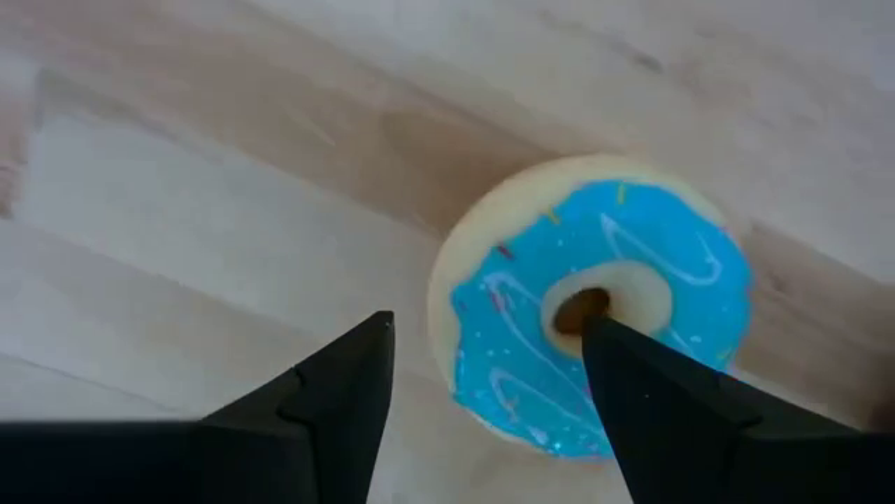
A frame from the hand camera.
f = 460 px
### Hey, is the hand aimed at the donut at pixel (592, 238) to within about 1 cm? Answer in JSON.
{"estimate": false}

